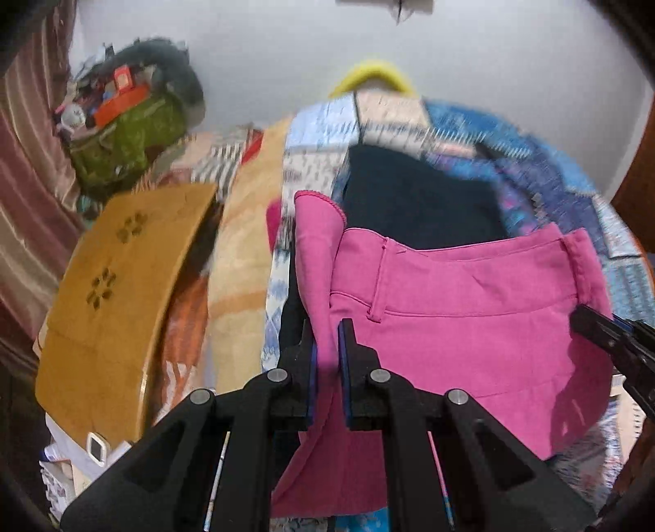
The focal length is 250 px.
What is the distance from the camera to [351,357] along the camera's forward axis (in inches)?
3.54

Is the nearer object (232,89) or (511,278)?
(511,278)

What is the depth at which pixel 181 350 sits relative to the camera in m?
0.276

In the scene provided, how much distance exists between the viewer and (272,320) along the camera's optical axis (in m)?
0.242

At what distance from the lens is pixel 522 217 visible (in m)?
0.300

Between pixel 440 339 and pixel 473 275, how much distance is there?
2.66 inches

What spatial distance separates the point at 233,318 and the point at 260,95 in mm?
1184

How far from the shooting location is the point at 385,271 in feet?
0.553

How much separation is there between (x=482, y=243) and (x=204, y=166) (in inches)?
22.22

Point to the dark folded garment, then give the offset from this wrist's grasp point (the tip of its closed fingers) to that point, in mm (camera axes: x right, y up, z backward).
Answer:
(418,205), offset (79, 86, -76)

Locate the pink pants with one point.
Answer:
(471, 327)

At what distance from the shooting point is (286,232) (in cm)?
28.8

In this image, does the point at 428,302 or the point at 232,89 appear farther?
the point at 232,89

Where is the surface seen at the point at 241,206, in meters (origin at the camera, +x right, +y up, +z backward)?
(-0.126, 0.083, -0.342)

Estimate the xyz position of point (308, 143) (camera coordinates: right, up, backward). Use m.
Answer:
(-0.032, 0.192, -0.368)

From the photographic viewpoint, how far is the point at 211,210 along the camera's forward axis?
40.3 cm

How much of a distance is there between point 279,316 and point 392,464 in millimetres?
208

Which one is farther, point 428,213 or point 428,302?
point 428,213

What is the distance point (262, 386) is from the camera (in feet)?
0.232
